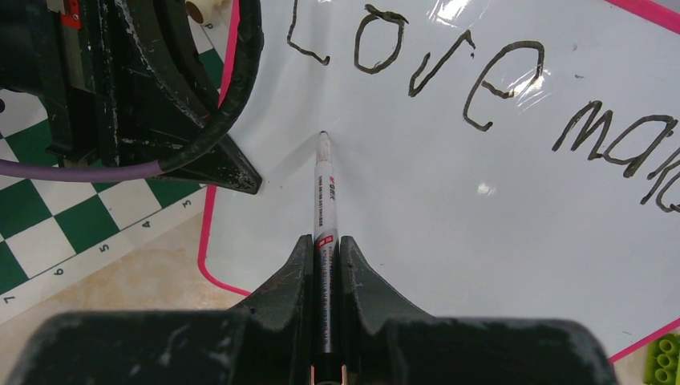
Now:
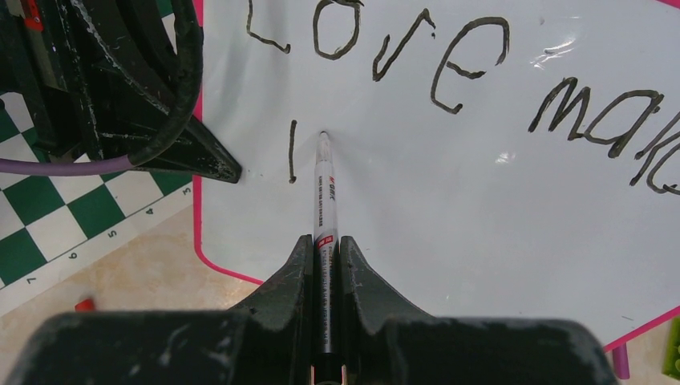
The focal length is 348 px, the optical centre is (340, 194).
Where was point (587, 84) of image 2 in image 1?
[610, 108]
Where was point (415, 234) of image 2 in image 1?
[432, 250]
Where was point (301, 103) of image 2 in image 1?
[333, 115]
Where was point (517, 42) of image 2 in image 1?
[550, 65]
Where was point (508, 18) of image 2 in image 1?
[544, 43]
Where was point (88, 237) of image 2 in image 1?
[77, 252]
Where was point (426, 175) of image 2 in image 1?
[449, 190]
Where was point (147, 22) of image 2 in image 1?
[179, 27]
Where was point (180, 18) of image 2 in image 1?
[246, 22]
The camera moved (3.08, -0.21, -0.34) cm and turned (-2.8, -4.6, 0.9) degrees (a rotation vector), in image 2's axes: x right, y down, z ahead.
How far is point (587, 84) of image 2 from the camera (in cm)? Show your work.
In image 1: (610, 108)
Lens distortion: small
Without the rotation = (610, 108) rotated by (2.8, 4.6, -0.9) degrees = (661, 78)
Parallax in x = 661 - 587 = 74 px
Pixels from centre = 661 - 340 = 321 px
Depth = (focal length * move right - pixels from centre * move ahead) / parallax = (348 * 3.08 - 321 * (-0.34)) / 74 = (1071.84 - (-109.14)) / 74 = 1180.98 / 74 = 16.0 cm
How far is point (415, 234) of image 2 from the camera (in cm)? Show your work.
In image 1: (432, 250)
Lens distortion: small
Without the rotation = (432, 250) rotated by (2.8, 4.6, -0.9) degrees = (463, 232)
Parallax in x = 463 - 415 = 48 px
Pixels from centre = 463 - 340 = 123 px
Depth = (focal length * move right - pixels from centre * move ahead) / parallax = (348 * 3.08 - 123 * (-0.34)) / 48 = (1071.84 - (-41.82)) / 48 = 1113.66 / 48 = 23.2 cm
